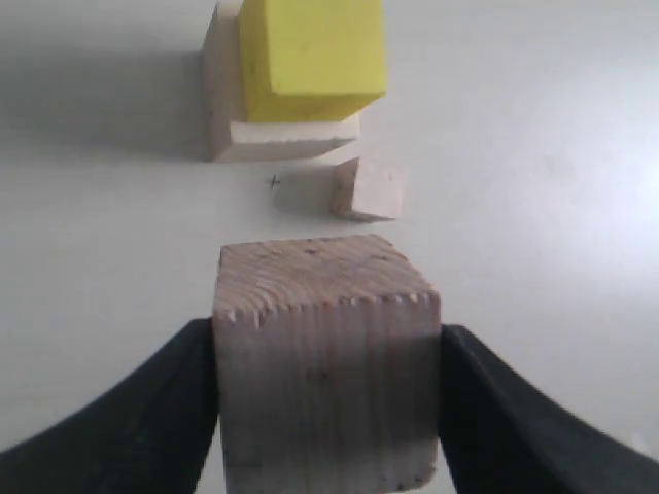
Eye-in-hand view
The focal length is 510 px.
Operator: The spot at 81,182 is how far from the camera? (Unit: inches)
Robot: 13.0 inches
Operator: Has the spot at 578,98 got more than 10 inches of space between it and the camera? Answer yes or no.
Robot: yes
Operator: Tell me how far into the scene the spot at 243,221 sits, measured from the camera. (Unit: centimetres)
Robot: 36.7 centimetres
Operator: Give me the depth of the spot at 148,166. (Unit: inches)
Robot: 13.6 inches
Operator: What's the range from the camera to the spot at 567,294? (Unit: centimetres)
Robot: 47.3 centimetres
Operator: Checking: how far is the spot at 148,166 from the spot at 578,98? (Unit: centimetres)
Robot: 39.2 centimetres
